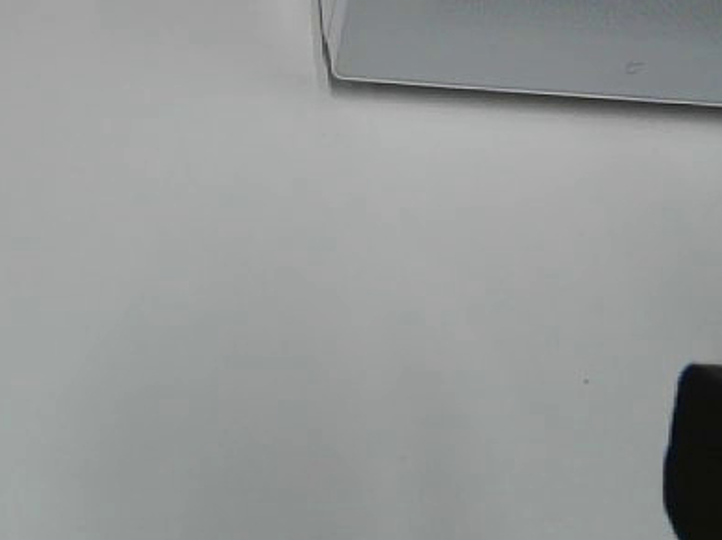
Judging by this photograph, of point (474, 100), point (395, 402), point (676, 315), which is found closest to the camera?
point (395, 402)

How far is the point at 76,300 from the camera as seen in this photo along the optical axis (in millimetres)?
391

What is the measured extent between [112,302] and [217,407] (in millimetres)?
69

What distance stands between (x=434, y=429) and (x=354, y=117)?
18.6cm

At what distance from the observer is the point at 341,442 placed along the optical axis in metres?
0.37

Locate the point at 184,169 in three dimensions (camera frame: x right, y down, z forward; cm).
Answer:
(-8.8, -5.0, 45.0)

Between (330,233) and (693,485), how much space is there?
324 mm

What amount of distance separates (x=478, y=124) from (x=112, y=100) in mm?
198

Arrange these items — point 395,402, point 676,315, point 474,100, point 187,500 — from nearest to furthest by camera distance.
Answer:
point 187,500 < point 395,402 < point 676,315 < point 474,100

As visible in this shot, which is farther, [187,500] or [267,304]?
[267,304]

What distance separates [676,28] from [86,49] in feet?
1.03

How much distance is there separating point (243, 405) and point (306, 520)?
53mm

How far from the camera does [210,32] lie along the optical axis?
518 millimetres

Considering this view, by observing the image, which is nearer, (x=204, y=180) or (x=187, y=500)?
(x=187, y=500)

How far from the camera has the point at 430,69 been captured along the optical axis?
0.48m

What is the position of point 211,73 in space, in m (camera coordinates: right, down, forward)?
(-0.083, -0.109, 0.496)

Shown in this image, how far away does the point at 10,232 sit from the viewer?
0.41 meters

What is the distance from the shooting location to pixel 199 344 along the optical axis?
0.39 m

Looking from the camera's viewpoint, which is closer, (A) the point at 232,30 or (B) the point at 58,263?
(B) the point at 58,263

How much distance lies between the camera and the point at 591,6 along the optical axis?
0.46 meters

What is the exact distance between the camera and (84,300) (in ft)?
1.28

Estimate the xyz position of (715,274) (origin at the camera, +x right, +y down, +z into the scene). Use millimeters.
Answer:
(170, 1, 456)

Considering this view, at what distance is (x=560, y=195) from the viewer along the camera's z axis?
47.1 centimetres
